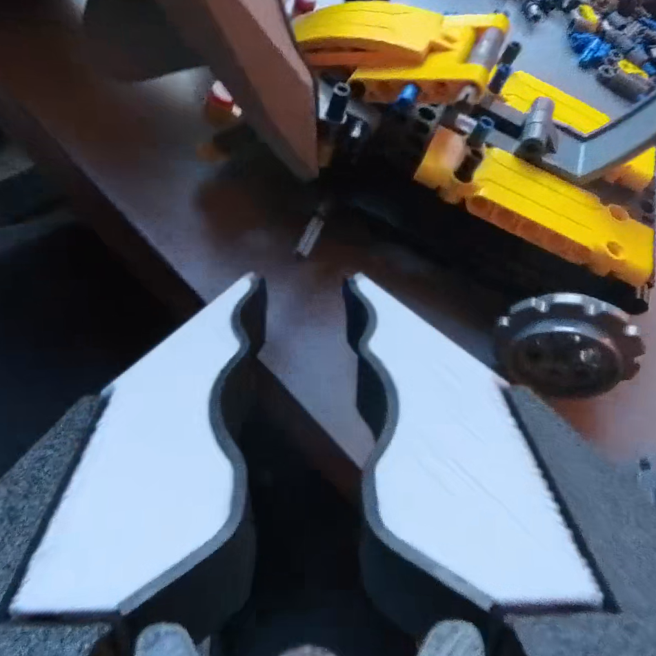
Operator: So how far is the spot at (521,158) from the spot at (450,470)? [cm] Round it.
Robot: about 12cm
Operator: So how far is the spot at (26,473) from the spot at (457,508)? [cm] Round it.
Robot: about 6cm
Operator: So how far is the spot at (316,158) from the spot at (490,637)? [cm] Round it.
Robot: about 13cm
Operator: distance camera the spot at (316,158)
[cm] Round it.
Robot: about 16cm
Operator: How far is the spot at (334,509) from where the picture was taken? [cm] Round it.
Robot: about 17cm
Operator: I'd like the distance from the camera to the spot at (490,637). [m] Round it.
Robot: about 0.06m
